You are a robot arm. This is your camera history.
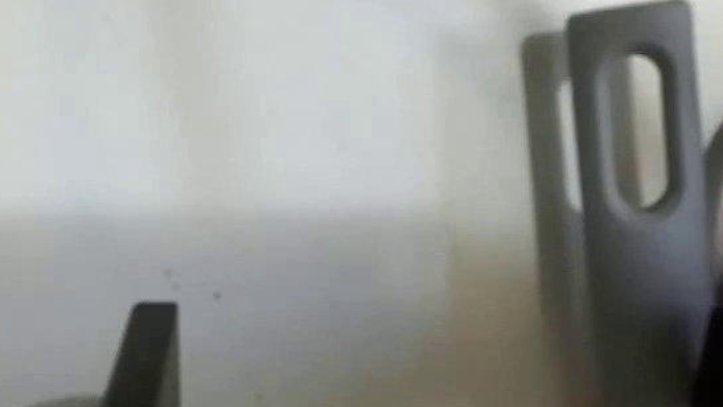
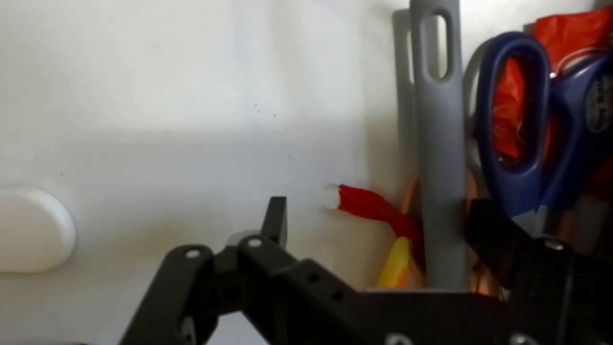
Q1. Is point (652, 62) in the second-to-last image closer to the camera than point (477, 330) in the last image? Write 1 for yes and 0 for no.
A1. 0

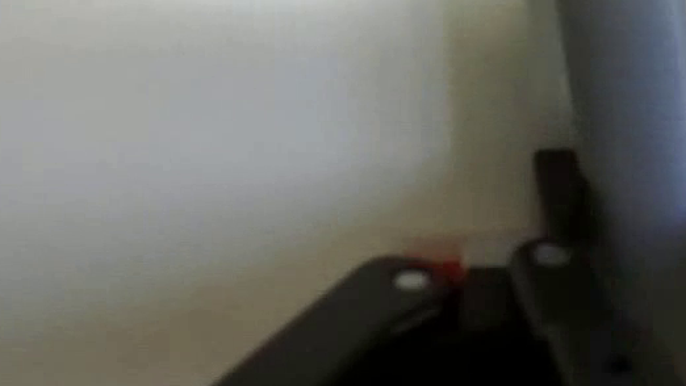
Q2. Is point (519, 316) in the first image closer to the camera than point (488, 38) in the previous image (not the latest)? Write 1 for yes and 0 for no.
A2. 0

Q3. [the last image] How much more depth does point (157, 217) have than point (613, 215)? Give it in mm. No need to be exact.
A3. 43 millimetres

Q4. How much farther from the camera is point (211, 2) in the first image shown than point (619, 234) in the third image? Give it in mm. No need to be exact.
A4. 29 millimetres

